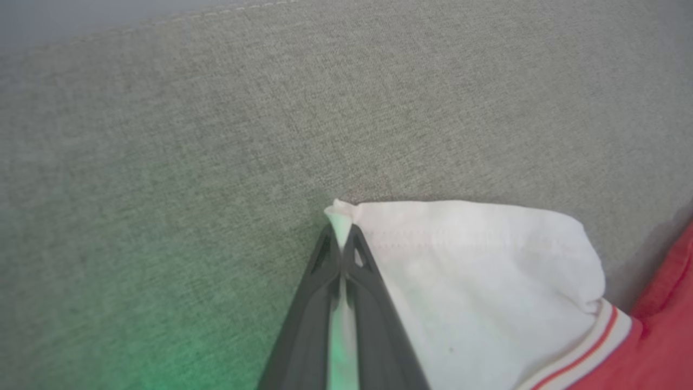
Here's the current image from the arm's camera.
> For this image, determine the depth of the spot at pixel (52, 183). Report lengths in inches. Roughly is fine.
3 inches, roughly.
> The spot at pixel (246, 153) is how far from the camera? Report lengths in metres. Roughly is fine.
Looks like 0.10 metres.
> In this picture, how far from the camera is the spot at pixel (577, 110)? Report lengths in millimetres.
I'd estimate 146 millimetres.
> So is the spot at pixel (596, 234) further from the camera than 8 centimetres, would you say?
yep
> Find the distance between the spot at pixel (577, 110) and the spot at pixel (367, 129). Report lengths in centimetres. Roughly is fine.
About 13 centimetres apart.
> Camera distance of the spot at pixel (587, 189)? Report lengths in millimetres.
The camera is 140 millimetres from the spot at pixel (587, 189).
